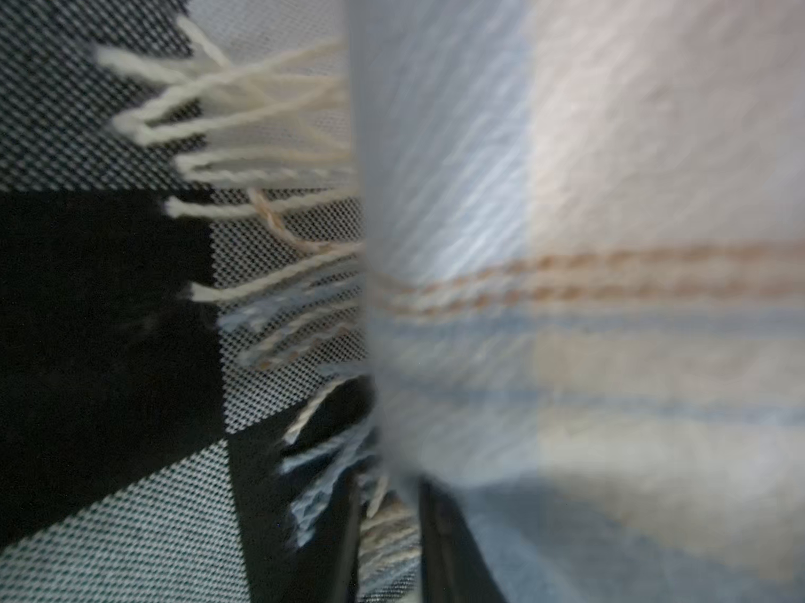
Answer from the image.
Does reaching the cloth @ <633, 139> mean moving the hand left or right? Confirmed: right.
